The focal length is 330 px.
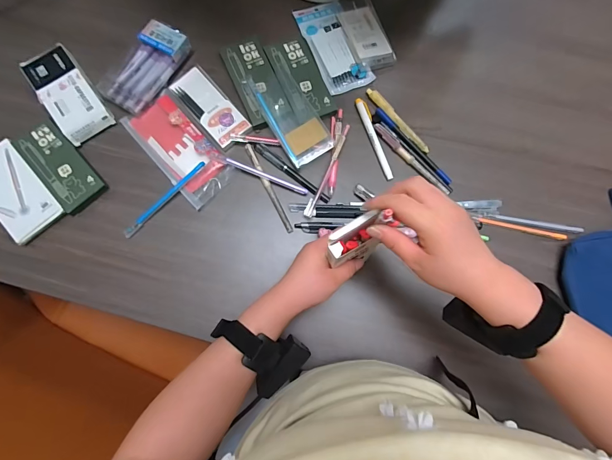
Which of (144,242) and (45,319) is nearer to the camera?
(144,242)

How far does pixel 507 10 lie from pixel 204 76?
65.4 cm

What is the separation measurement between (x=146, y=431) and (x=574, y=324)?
14.82 inches

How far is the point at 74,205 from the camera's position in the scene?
48.8cm

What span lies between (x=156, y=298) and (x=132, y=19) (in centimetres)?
45.8

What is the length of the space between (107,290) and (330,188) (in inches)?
13.77

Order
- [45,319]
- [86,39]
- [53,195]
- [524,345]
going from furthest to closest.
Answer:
[45,319], [86,39], [53,195], [524,345]

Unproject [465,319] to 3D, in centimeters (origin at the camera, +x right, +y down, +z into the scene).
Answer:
(15.8, 8.9, 33.2)

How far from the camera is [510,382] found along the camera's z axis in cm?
44.8

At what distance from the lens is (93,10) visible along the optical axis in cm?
55.2

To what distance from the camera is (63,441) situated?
1.741 ft

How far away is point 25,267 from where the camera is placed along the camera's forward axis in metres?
0.482

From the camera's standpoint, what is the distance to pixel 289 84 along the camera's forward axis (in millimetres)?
523

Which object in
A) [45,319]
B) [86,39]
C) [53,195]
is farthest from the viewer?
[45,319]

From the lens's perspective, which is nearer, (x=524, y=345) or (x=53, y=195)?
(x=524, y=345)

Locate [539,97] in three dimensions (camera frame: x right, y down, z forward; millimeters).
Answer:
(380, -216, 546)

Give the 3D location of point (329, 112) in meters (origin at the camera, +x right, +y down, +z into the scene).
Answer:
(0.037, -0.185, 0.527)

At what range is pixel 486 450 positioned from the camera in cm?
17.0

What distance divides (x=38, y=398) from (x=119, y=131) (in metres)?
0.427

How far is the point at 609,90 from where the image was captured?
0.539 m

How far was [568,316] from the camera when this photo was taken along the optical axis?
0.953 ft

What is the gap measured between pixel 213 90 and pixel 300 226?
0.260 meters

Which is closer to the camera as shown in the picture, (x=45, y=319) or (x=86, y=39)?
(x=86, y=39)
